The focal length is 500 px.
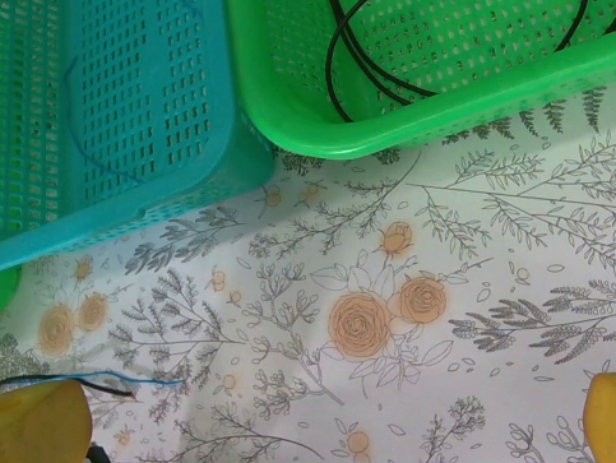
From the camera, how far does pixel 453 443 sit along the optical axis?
0.263 metres

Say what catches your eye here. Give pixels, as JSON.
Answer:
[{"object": "black cable", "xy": [37, 378]}, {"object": "blue cable", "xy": [154, 382]}]

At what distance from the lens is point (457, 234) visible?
28.2cm

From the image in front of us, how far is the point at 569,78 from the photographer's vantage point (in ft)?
0.586

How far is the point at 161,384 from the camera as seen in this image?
1.165 feet

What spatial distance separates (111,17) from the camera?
456mm

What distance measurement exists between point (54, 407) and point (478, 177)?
0.815ft

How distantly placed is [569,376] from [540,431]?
0.031 m

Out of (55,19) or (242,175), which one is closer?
(242,175)

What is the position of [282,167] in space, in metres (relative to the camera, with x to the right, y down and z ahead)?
(-0.017, -0.044, 0.343)

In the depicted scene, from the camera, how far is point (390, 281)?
29.5cm

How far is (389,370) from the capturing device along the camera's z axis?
28.5 cm

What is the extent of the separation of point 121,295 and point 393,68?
260 millimetres

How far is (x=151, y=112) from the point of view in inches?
16.03

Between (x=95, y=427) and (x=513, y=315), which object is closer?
(x=513, y=315)

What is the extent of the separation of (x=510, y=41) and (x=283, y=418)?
265 mm

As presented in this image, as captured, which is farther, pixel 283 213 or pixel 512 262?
pixel 283 213

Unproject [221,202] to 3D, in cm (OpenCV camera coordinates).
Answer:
(-6.2, -2.1, 36.2)
